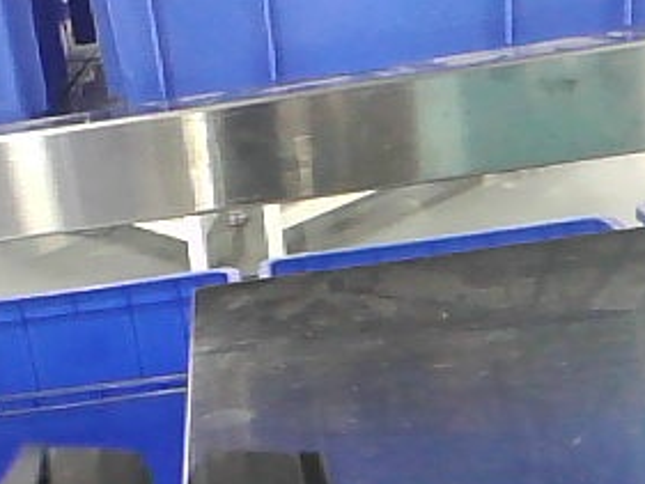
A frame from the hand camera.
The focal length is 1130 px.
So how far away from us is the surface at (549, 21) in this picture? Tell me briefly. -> Around 68.3 cm.
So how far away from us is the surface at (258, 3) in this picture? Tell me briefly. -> Around 65.8 cm.
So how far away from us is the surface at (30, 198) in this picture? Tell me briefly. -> Around 61.4 cm.
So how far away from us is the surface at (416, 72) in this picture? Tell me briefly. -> Around 62.9 cm.
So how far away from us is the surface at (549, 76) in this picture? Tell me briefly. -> Around 62.6 cm.
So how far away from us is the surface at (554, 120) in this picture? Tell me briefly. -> Around 63.3 cm.
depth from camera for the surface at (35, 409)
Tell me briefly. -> Looks like 109.8 cm.
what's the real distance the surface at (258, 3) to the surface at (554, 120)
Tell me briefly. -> roughly 17.5 cm
